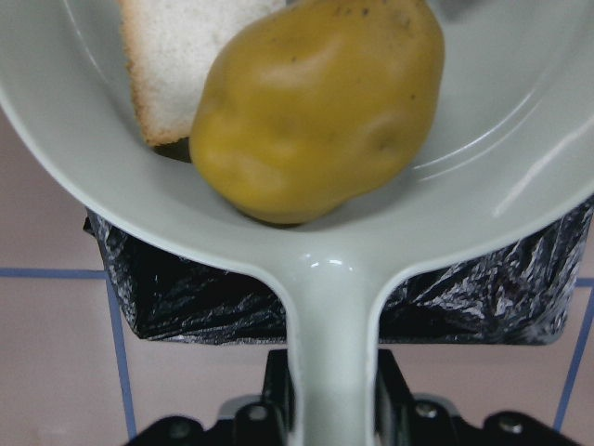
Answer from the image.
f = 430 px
Measured from the camera, point (238, 143) is 125 mm away.
The picture puts point (2, 177) at a depth of 395 mm.
Seen from the camera, point (137, 391) lies at a depth of 467 mm.
